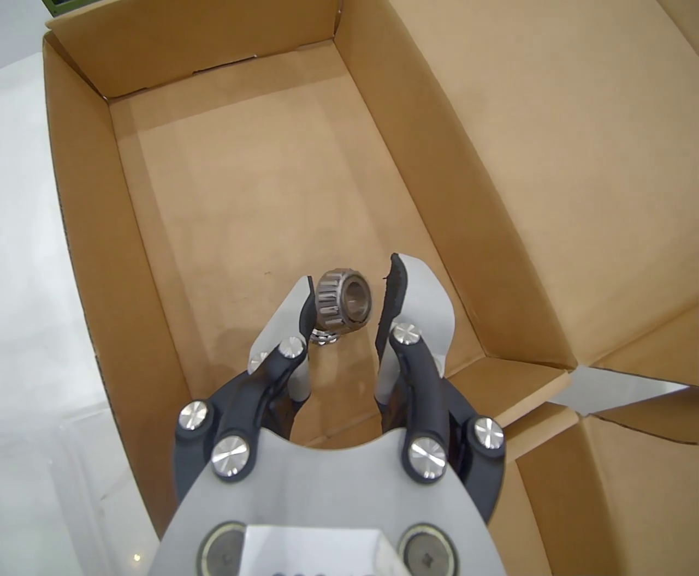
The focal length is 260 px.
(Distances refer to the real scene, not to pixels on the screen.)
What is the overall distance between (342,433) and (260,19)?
0.307m

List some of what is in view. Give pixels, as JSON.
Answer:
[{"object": "small metal roller bearing", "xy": [344, 301]}]

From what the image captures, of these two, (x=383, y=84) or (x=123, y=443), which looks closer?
(x=123, y=443)

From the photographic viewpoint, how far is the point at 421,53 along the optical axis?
0.150 metres

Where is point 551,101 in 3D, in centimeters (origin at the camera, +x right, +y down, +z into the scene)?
(12.5, -10.4, 14.1)

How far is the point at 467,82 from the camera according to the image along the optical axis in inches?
5.75

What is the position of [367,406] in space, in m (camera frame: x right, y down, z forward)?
(0.019, 0.087, 0.176)

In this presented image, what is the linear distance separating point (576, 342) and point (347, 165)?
18.6cm

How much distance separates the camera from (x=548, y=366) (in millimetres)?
140

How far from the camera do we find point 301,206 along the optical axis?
7.70 inches

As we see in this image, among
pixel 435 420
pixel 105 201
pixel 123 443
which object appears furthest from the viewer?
pixel 105 201

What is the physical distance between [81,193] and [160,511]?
0.165 metres

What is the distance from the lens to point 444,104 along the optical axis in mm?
148

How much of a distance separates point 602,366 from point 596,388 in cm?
1.1

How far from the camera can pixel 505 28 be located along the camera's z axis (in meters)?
0.149

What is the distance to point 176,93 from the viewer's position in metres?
0.203

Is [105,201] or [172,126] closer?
[105,201]

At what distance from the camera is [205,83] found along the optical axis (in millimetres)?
206
